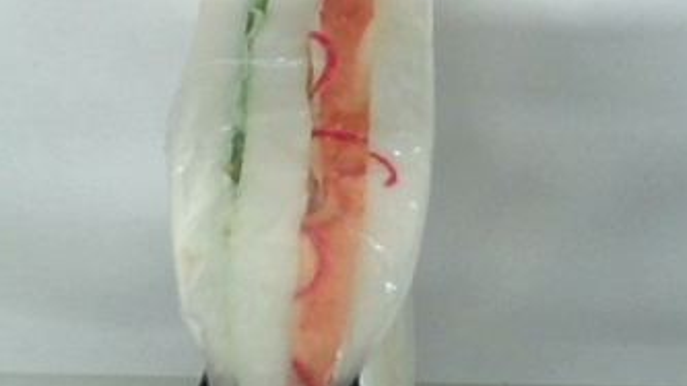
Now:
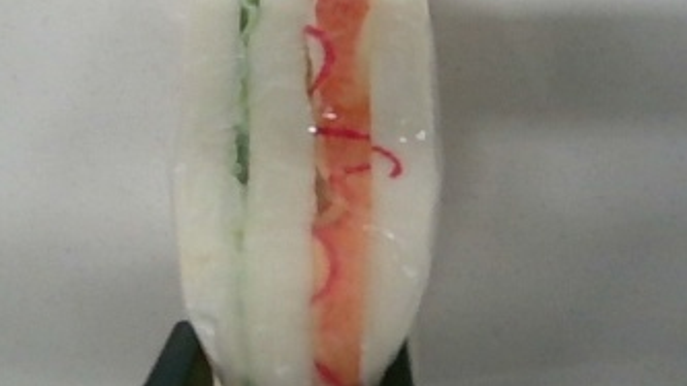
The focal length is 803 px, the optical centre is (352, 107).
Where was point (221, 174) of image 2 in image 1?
moved
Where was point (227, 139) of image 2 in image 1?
moved
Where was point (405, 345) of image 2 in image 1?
on the gripper
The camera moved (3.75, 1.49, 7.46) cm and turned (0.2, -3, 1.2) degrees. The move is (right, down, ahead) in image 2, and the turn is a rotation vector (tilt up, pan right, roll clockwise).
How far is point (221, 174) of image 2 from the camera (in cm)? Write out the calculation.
In image 1: it moved, so can't triangulate
Estimated depth ≈ 14.5 cm
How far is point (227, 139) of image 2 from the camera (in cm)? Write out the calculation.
In image 1: it moved, so can't triangulate
Estimated depth ≈ 14.7 cm
